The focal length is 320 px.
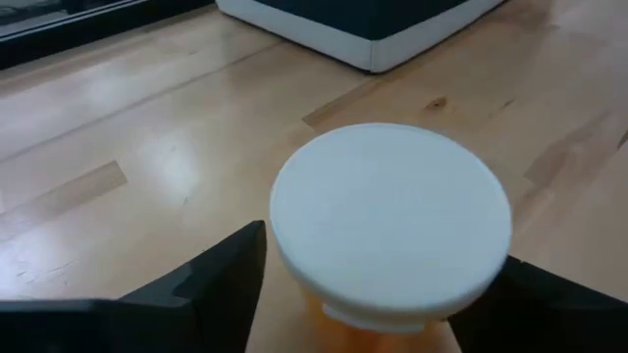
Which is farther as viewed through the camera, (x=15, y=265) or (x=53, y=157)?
(x=53, y=157)

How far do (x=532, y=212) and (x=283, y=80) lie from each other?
0.172 m

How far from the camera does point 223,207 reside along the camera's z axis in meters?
0.154

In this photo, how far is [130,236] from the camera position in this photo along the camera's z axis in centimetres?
14.5

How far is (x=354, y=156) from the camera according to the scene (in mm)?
78

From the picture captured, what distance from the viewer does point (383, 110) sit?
0.651 ft

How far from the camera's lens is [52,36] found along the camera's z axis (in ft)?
0.907

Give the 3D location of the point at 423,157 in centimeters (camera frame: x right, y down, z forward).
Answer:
(2.6, -0.5, 7.6)

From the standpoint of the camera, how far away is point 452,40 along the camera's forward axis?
25.8 centimetres

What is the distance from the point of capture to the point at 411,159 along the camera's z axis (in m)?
0.076

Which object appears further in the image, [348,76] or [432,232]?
[348,76]

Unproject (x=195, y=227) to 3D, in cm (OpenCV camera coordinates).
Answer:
(-5.6, 2.2, 14.6)

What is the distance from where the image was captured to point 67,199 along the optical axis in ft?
0.533

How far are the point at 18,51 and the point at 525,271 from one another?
0.380 m

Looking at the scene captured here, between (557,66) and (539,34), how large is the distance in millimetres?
52

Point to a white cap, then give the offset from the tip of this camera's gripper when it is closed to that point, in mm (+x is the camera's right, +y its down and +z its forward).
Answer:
(390, 216), offset (5, -12, -43)

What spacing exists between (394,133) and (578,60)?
9.18 inches

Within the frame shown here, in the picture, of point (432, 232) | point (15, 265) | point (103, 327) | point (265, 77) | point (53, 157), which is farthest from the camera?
point (265, 77)
